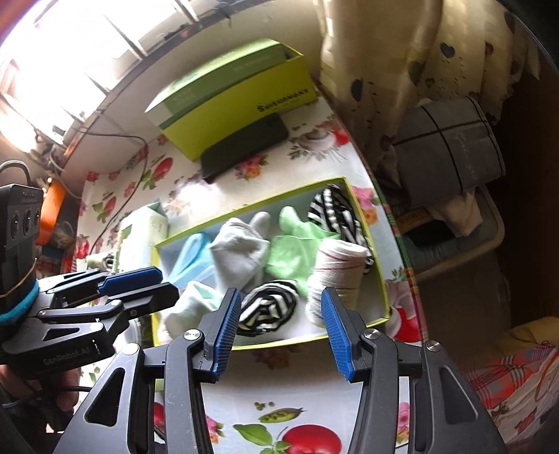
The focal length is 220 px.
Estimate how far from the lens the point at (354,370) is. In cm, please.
The range from the camera to the point at (354,370) is 6.3cm.

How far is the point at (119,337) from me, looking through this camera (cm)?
From the viewpoint of this photo, the point at (119,337) is 22.9cm away.

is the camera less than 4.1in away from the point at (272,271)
no

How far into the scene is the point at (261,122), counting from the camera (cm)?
The point at (261,122) lies at roughly 33.7cm from the camera.

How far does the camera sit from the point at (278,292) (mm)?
The camera sees the point at (278,292) at a depth of 206mm.

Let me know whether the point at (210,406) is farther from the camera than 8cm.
yes

